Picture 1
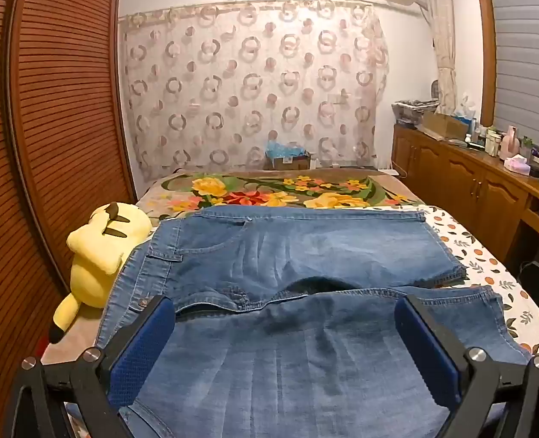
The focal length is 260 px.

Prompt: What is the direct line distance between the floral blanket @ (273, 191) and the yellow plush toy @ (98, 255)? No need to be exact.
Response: 89 cm.

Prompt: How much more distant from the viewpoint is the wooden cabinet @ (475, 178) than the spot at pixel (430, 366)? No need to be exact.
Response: 114 cm.

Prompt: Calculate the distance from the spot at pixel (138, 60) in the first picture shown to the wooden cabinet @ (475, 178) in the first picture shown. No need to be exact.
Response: 260 cm.

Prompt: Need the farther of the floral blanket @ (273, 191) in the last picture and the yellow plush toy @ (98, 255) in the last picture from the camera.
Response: The floral blanket.

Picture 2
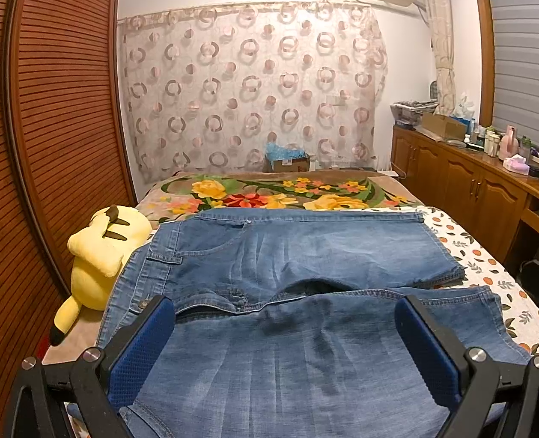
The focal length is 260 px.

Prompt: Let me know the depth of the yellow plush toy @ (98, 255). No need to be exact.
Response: 57 cm.

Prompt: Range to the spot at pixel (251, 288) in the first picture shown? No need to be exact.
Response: 31 cm.

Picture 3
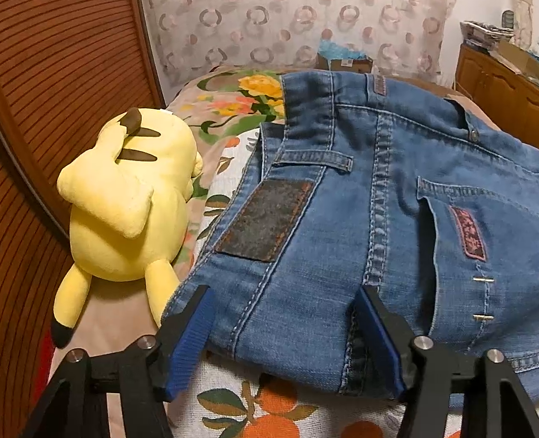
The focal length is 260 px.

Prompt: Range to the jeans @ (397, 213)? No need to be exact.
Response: 15 cm.

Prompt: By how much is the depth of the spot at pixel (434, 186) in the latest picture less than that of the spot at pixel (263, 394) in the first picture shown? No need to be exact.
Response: 5 cm.

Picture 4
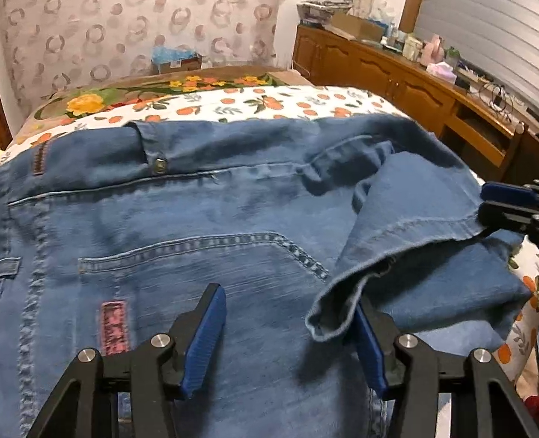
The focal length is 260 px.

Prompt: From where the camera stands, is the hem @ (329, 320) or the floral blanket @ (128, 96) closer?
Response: The hem.

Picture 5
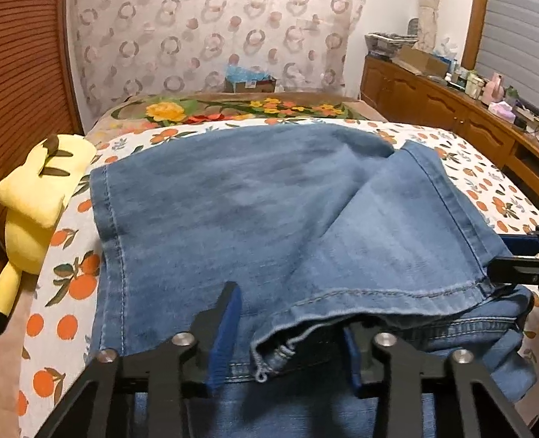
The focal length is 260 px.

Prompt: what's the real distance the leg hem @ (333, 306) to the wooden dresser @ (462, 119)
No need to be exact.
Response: 159 cm.

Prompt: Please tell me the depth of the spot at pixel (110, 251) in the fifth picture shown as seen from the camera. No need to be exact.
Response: 16 cm.

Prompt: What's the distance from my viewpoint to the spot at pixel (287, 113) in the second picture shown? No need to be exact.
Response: 202 cm.

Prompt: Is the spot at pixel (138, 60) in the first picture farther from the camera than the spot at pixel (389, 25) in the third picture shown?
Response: Yes.

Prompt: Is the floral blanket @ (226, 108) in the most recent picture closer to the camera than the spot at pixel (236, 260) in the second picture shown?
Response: No.

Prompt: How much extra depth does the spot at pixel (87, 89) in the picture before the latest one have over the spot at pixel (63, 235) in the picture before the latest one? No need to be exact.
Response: 82 cm.

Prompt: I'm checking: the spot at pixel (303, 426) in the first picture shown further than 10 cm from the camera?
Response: Yes.

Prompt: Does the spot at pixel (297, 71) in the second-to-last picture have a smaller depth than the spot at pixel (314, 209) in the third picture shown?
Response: No.

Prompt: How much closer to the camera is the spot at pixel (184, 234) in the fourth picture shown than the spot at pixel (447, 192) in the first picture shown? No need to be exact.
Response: 133 cm.

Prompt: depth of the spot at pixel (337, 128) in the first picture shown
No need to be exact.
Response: 206 cm.

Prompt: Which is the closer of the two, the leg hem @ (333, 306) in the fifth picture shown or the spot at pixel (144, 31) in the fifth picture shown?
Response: The leg hem @ (333, 306) in the fifth picture shown.

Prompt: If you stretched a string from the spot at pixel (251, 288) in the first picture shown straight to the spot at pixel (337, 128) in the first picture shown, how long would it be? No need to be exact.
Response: 202 cm.

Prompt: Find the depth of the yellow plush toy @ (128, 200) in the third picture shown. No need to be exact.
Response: 34 cm.

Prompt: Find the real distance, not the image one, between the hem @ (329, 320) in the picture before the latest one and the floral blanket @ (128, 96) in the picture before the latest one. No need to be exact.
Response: 119 cm.

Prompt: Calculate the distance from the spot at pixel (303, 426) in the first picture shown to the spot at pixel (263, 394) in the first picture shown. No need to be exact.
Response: 5 cm.

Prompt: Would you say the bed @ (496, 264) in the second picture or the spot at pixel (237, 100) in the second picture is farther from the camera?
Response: The spot at pixel (237, 100) in the second picture.

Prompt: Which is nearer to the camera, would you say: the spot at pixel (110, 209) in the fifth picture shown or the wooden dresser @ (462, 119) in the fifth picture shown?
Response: The spot at pixel (110, 209) in the fifth picture shown.

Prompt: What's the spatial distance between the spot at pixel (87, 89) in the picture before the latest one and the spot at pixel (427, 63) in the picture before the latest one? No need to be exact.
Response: 183 cm.

